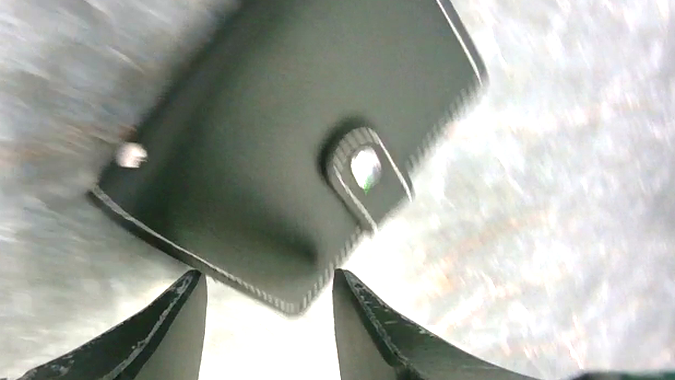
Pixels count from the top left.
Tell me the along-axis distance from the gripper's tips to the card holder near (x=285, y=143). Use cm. 2.4 centimetres
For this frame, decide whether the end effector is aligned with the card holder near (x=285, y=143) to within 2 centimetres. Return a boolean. False
